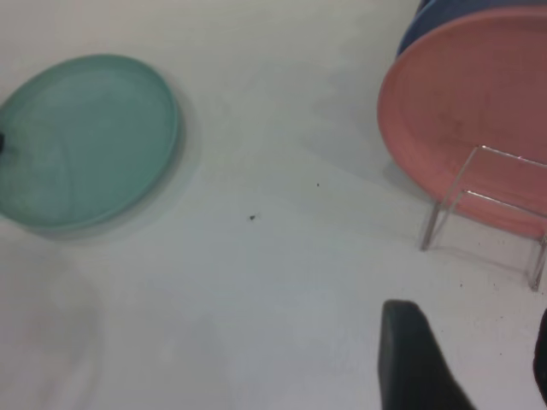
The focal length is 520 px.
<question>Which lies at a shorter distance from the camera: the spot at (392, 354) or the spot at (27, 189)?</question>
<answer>The spot at (392, 354)</answer>
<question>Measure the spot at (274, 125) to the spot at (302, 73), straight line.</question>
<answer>2.6 in</answer>
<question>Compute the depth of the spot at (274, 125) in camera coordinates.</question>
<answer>19.7 in</answer>
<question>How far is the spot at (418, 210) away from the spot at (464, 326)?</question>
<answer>3.9 in</answer>
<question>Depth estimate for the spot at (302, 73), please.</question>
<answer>20.6 in</answer>
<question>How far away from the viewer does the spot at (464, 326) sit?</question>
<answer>15.3 in</answer>
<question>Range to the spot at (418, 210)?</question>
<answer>17.1 in</answer>
